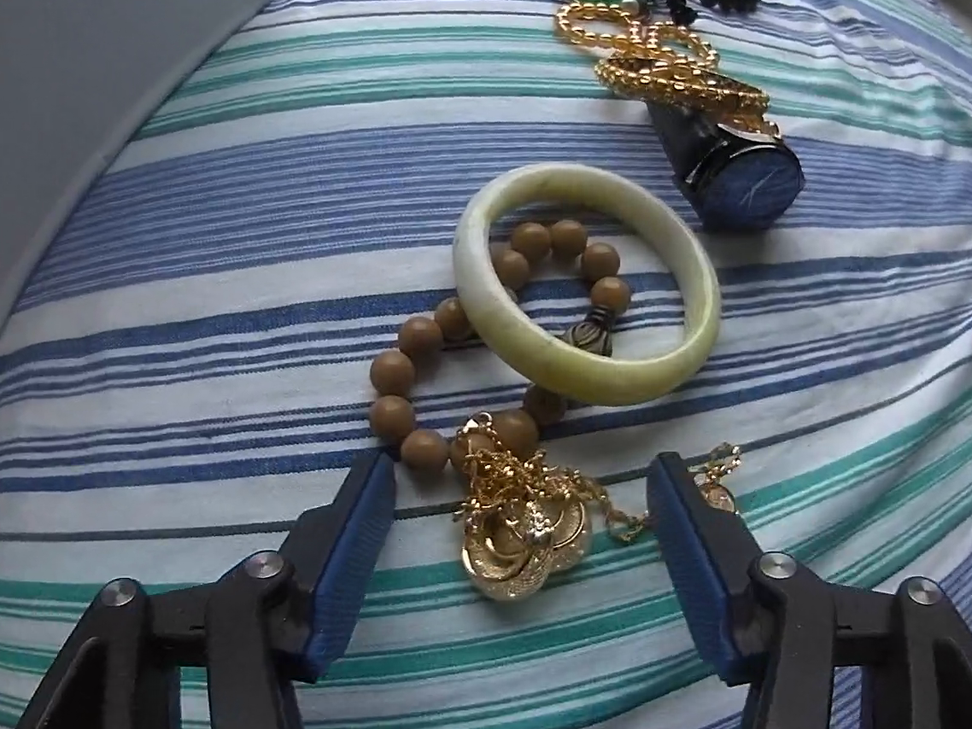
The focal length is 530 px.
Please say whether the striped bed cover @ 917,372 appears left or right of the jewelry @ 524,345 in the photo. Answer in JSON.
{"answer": "right"}
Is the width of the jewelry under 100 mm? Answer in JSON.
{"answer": true}
